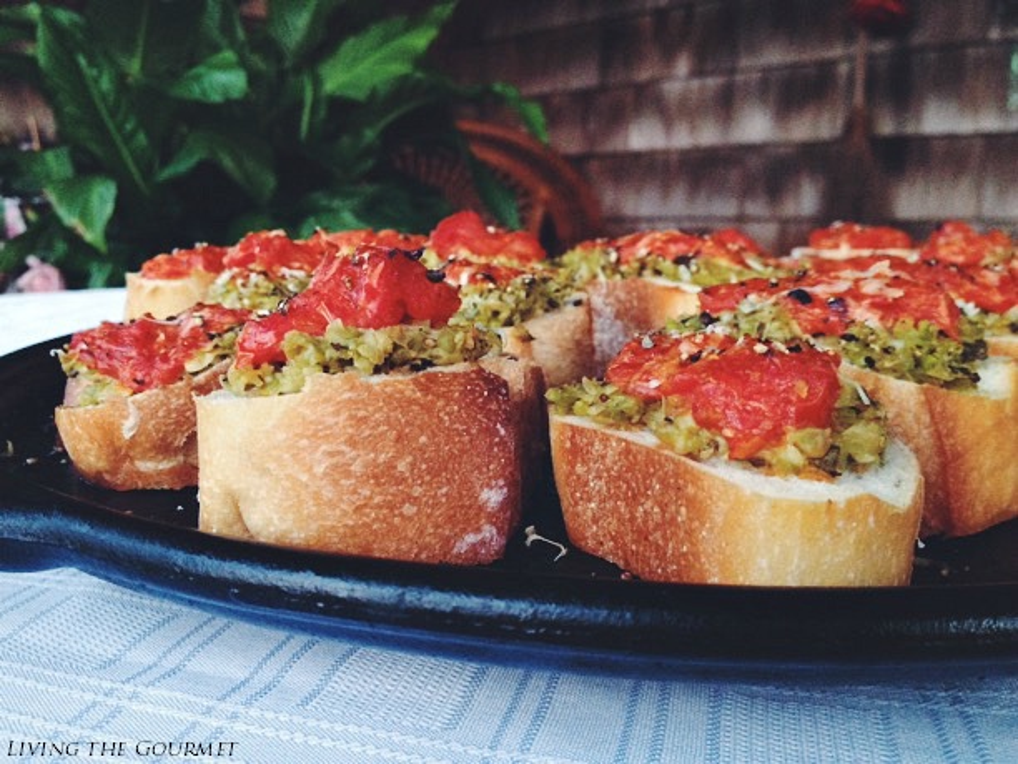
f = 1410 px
Q1. Depth of the roasted tomato at (844, 300) minus depth of the baguette slice at (731, 515)?
A1. 65 millimeters

Q2. Distance of the crostini at (734, 466) from camera < 600 millimeters? Answer yes or no.
A2. yes

Q3. What depth would a depth sensor at the camera report for pixel (444, 451)?
A3. 285 millimeters

Q4. How far away does pixel (646, 455) sit from the point where this was shot?
A4. 279 millimeters

Q5. The baguette slice at (731, 515) from the roasted tomato at (844, 300), distance?
A5. 86 millimeters

Q6. Under 400 millimeters from the camera, pixel (794, 575)? Answer yes or no.
A6. yes

Q7. How far back from the lens is pixel (34, 605)?
A7. 268 millimeters

